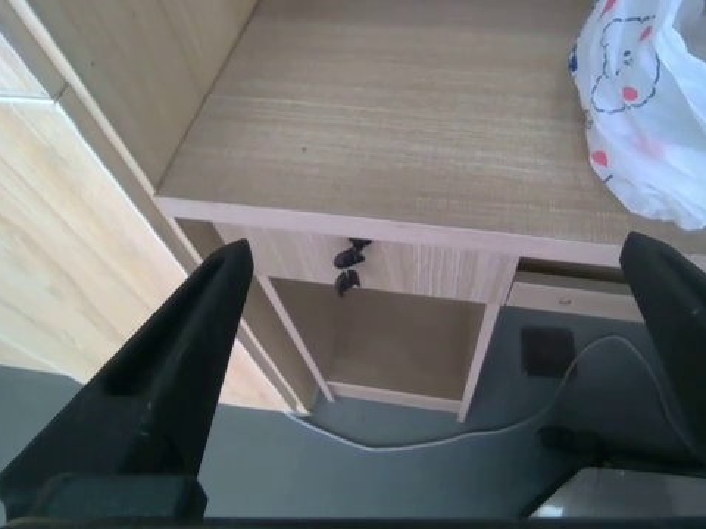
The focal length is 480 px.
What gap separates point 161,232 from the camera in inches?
18.34

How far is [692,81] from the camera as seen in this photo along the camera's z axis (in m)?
0.285

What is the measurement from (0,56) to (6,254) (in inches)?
12.47

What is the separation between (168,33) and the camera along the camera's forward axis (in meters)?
0.429

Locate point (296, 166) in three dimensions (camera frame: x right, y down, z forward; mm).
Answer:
(-49, -86, 433)

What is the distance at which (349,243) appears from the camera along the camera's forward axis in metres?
0.453

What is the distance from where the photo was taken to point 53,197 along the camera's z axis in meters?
0.438

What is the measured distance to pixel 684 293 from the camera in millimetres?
99

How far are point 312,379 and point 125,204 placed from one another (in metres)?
0.652

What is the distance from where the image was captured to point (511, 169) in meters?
0.409

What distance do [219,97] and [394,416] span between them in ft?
2.452

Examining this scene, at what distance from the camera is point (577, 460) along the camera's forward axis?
0.918 metres

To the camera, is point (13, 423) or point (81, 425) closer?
point (81, 425)

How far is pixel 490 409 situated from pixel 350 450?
30.5cm

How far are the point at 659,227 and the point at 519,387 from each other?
28.38 inches

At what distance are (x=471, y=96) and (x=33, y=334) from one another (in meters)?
0.763

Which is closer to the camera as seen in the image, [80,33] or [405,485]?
[80,33]

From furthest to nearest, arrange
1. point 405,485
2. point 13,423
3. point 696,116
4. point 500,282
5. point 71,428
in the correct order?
1. point 13,423
2. point 405,485
3. point 500,282
4. point 696,116
5. point 71,428

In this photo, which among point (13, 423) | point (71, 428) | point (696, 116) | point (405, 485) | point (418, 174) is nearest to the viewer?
point (71, 428)

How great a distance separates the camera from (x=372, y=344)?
3.173ft

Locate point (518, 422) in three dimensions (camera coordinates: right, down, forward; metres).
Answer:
(0.345, 0.331, 0.972)

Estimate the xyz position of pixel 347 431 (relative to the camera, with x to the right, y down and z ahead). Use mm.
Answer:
(-10, 352, 1006)
